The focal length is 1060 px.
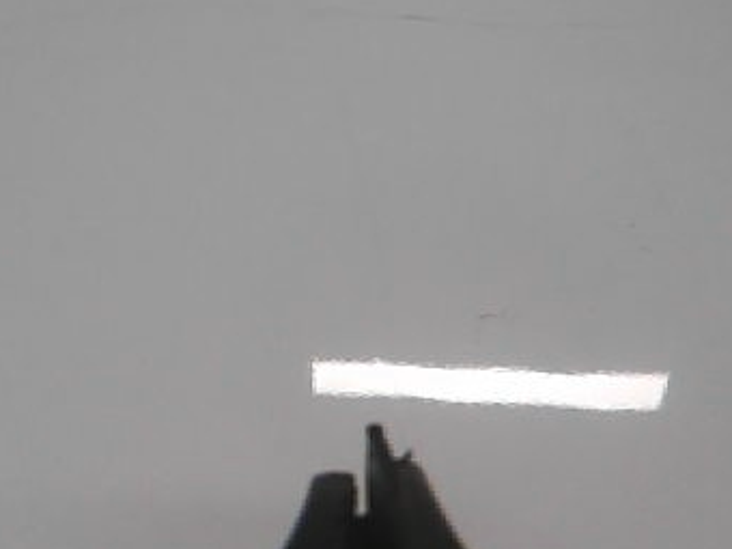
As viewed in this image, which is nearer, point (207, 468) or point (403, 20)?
point (207, 468)

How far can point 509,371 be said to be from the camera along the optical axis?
1.081ft

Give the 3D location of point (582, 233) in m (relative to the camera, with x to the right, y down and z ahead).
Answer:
(0.069, -0.013, 0.337)

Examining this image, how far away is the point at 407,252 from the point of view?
1.105 ft

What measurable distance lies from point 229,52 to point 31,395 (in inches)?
5.02

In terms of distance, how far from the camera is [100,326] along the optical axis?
336 mm

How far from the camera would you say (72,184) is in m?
0.345

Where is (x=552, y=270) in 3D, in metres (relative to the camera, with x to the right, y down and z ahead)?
(0.059, -0.001, 0.335)

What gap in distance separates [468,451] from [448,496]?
0.015 meters

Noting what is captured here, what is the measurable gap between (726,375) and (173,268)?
17.6 cm

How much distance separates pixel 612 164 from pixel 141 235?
6.03 inches

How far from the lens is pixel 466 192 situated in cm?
34.0

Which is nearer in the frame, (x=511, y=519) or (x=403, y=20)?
(x=511, y=519)

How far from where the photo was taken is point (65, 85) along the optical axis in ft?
1.150

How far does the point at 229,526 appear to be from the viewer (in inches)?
12.73

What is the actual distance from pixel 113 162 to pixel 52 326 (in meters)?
0.056

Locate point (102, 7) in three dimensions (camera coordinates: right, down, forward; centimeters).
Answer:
(-8.9, -9.0, 35.5)

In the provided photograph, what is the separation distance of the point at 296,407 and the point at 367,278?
0.152 feet

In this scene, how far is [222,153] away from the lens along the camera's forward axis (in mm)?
345

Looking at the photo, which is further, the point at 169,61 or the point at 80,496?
the point at 169,61

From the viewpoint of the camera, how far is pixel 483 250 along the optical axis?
0.336 metres
